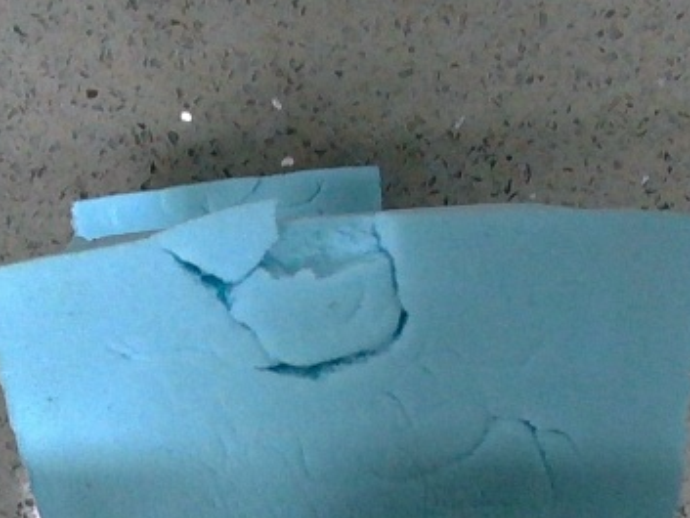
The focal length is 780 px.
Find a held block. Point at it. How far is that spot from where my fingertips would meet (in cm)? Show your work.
Where the fingertips would meet: at (342, 495), depth: about 10.2 cm
Held block: at (350, 499), depth: about 6.7 cm
Forward = object depth - fingertip depth = 6.7 - 10.2 = -3.5 cm
Right of the fingertips: about -0.3 cm
Down from the fingertips: about -0.6 cm
Straight-line distance = sqrt(forward^2 + right^2 + down^2) = sqrt((-3.5)^2 + (-0.3)^2 + (-0.6)^2) = 3.6 cm
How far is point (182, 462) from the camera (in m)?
0.068
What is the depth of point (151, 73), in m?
0.202
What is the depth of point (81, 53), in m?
0.201
